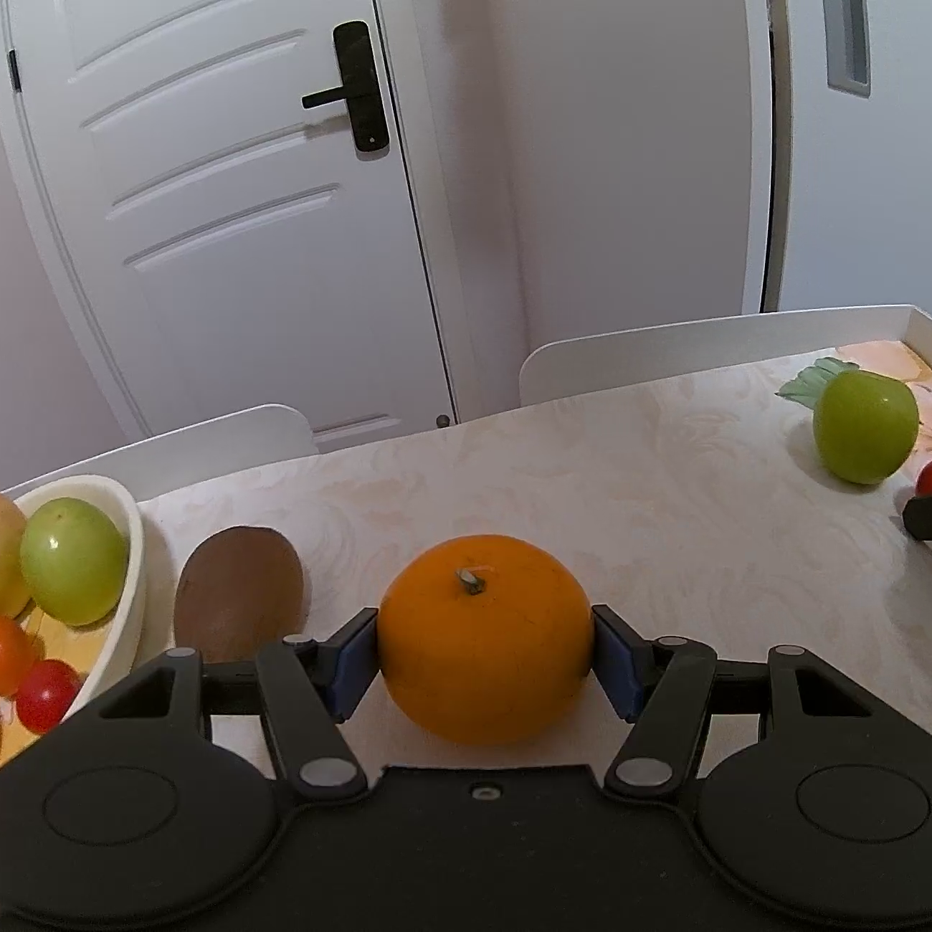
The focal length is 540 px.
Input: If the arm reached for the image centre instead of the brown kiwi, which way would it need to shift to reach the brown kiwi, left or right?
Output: left
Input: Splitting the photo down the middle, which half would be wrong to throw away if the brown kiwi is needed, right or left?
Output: left
